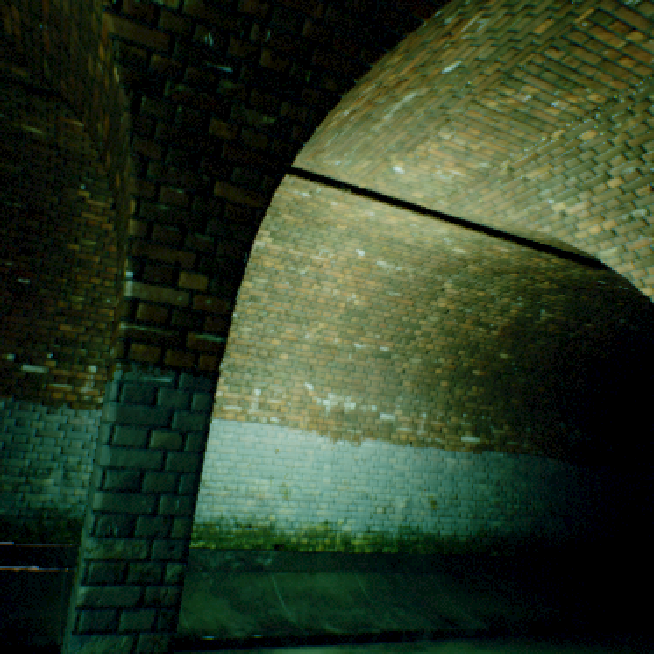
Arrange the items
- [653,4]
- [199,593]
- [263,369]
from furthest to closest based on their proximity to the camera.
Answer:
[263,369]
[199,593]
[653,4]

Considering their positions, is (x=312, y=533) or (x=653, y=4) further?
(x=312, y=533)

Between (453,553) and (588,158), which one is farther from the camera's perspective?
(453,553)

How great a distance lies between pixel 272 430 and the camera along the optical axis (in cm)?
795

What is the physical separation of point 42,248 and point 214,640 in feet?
15.6

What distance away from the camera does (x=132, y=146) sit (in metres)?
2.52

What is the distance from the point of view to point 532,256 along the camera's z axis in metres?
7.20

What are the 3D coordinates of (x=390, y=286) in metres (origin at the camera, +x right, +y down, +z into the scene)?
(0.89, -0.59, 8.06)

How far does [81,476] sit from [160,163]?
17.9ft

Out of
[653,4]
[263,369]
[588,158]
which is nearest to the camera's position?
[653,4]

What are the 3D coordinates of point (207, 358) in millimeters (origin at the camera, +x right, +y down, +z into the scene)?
(-567, 145, 2643)

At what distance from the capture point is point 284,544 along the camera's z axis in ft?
25.6

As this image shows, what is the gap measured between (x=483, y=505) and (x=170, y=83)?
28.1 feet

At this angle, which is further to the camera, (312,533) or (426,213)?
(312,533)

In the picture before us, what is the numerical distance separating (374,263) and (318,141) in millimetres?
3781

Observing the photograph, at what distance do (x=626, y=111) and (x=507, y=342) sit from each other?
5.44m

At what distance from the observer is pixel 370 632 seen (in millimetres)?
6589

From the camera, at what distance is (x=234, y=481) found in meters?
7.63

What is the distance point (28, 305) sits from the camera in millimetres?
6691

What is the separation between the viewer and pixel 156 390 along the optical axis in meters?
2.53

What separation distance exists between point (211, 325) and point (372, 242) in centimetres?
492

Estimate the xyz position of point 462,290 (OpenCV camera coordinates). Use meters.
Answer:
(1.99, -0.56, 8.36)

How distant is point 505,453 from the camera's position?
9677 millimetres
